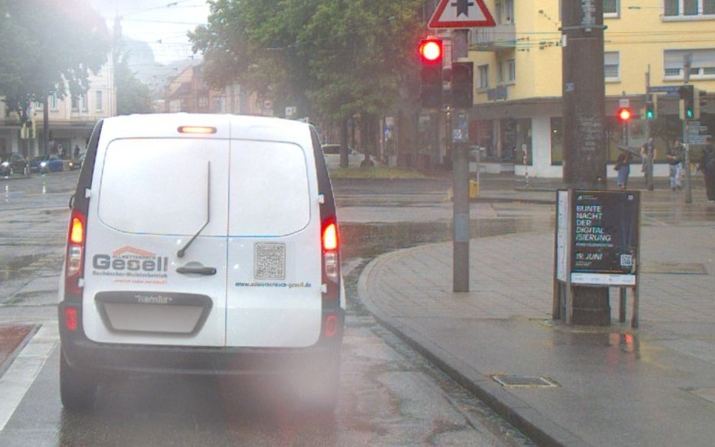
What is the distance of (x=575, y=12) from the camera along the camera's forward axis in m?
12.6

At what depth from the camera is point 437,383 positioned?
922 centimetres

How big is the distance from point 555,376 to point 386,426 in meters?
2.05

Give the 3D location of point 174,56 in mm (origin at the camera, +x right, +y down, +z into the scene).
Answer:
(-1061, -926, 7280)

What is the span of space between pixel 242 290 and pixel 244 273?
10cm

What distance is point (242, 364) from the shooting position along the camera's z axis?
738cm

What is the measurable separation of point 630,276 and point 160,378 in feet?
21.0

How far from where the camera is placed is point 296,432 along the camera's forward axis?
743 cm

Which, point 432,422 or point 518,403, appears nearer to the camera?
point 432,422

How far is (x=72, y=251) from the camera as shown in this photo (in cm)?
737

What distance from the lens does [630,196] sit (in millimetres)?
12503

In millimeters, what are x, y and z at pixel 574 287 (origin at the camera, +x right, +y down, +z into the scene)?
(2077, 585, 12626)

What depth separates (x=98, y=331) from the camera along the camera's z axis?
729 cm

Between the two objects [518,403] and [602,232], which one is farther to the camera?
[602,232]

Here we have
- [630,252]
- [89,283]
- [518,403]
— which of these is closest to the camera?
[89,283]

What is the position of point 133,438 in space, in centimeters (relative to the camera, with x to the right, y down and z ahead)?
(-128, 117, 721)

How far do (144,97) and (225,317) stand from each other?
1.31 meters

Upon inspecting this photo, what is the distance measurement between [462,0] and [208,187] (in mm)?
8768

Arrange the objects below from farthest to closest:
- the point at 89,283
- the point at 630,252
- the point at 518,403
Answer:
1. the point at 630,252
2. the point at 518,403
3. the point at 89,283

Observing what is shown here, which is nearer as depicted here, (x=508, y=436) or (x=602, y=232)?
(x=508, y=436)

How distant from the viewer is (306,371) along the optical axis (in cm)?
744

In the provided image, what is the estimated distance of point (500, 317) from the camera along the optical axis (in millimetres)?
12908

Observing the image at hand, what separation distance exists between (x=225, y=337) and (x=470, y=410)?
167 cm
